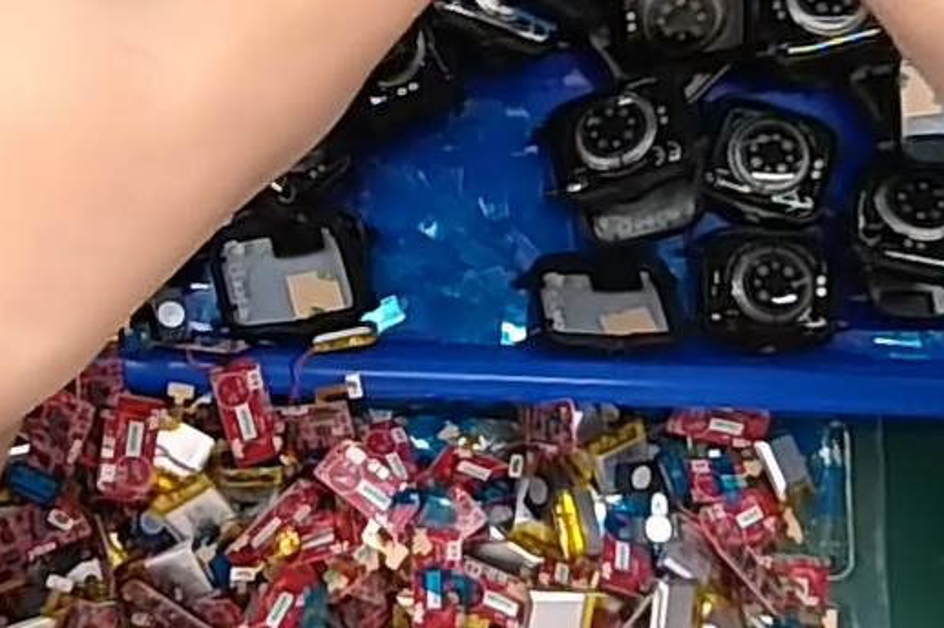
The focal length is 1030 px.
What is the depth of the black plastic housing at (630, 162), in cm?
31.3
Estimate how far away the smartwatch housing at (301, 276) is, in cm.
30.5
